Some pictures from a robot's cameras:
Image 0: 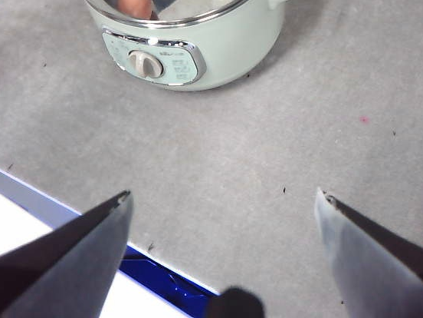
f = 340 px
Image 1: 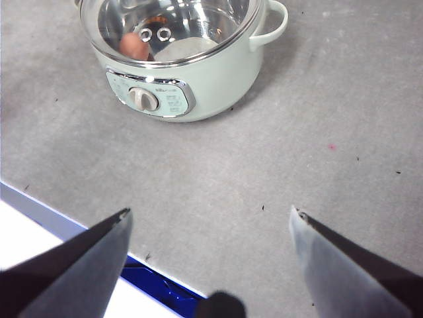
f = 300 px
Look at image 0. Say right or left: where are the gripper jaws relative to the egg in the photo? Right.
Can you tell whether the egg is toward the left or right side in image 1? Left.
